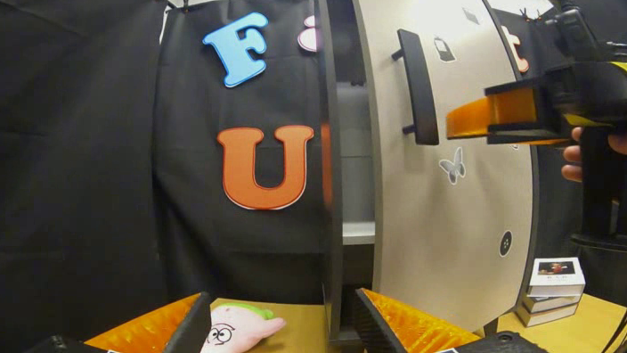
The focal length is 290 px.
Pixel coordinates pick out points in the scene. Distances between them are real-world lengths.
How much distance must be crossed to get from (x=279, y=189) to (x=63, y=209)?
66.5 centimetres

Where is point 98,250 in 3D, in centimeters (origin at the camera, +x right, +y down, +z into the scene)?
(-64.7, 26.3, 66.1)

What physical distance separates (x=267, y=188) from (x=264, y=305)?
43.0 cm

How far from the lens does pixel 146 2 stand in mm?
793

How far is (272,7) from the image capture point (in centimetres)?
93.6

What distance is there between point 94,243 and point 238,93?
735mm

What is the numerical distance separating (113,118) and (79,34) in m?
0.357

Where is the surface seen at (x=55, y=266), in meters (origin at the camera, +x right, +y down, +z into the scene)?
(-0.726, 0.304, 0.524)

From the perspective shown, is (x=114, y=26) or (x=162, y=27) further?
(x=162, y=27)

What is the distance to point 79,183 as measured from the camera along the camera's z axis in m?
0.623

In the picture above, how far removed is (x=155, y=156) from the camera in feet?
2.943

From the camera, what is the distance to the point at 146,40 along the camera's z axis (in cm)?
83.6

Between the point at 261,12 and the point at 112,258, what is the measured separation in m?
1.139

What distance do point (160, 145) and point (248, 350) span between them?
79.2cm

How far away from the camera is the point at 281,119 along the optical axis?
88.5cm

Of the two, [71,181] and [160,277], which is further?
[160,277]

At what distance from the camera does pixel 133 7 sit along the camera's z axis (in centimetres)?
73.9

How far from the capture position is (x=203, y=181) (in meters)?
0.887

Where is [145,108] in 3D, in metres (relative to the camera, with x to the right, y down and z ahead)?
(-0.599, -0.278, 0.869)

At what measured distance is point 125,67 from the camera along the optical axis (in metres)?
0.761
